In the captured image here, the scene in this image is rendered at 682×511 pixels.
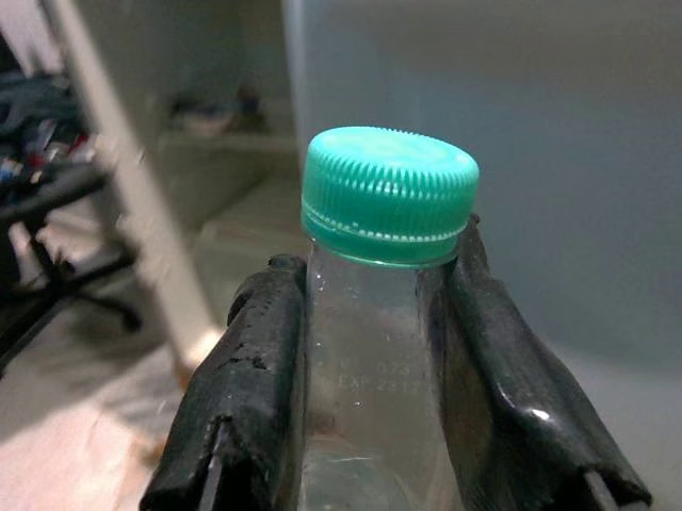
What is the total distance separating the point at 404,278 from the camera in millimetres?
75

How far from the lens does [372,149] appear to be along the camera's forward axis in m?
0.069

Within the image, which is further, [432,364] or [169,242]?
[169,242]

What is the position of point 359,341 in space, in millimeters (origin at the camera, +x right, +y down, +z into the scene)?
(4, 18, 84)

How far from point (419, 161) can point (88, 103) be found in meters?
0.637

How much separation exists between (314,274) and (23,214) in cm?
118.6

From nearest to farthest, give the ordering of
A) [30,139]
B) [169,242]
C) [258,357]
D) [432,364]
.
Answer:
[258,357], [432,364], [169,242], [30,139]

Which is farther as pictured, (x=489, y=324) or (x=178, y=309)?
(x=178, y=309)

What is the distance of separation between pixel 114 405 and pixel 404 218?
1200mm

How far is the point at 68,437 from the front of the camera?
0.988 metres

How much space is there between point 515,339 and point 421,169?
28 millimetres

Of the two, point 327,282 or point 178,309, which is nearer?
point 327,282

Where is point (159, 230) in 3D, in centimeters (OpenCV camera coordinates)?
(-28.9, -3.3, 69.0)

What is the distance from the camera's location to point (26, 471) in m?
0.929

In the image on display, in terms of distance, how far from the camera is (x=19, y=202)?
101.3cm

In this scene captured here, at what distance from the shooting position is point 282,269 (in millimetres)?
81

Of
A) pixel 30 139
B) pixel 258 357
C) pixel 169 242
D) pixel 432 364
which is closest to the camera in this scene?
pixel 258 357

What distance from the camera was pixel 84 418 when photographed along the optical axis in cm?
102.8

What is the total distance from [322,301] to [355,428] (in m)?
0.032

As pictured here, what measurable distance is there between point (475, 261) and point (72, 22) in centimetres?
64.8

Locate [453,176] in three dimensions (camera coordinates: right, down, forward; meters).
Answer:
(0.018, -0.012, 0.067)

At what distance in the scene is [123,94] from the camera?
604 millimetres

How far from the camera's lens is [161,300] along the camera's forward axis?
2.355 ft
